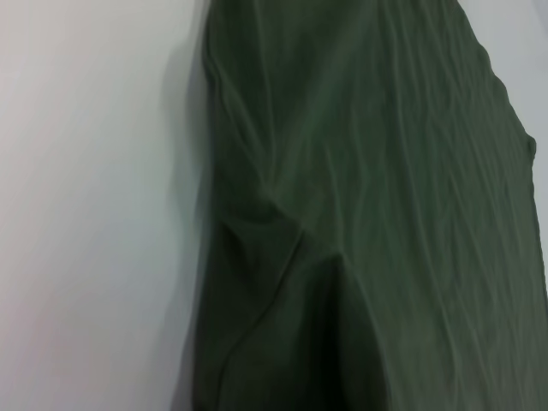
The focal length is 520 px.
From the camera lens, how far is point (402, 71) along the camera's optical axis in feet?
1.162

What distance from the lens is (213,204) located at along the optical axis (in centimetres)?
18.3

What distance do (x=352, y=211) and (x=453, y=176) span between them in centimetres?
16.9

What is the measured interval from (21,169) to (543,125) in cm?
79.3

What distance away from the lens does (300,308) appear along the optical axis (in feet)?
0.567

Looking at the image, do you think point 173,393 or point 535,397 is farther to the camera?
point 535,397

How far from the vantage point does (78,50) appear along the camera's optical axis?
0.506 ft

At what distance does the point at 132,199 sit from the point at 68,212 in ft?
0.071

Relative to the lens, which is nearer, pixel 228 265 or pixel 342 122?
pixel 228 265

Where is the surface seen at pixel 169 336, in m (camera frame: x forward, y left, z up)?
(0.156, 0.030, -0.038)

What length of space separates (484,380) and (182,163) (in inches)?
10.85

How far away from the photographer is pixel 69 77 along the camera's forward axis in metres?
0.150

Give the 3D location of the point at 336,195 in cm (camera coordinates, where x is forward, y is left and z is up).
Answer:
(24.9, -3.3, 0.6)

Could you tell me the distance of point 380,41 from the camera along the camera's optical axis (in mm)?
335

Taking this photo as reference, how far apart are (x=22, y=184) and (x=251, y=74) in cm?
10.4

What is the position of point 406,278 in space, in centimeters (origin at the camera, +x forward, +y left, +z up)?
(29.1, -7.7, -3.9)

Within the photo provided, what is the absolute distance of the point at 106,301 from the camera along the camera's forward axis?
0.143m

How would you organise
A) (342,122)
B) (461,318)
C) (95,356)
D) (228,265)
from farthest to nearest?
(461,318)
(342,122)
(228,265)
(95,356)

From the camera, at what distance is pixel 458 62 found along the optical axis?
0.469 meters

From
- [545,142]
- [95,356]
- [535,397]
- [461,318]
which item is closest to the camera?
[95,356]

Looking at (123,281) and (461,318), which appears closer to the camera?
(123,281)

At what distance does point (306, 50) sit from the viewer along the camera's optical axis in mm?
252

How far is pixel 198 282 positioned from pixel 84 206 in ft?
0.149
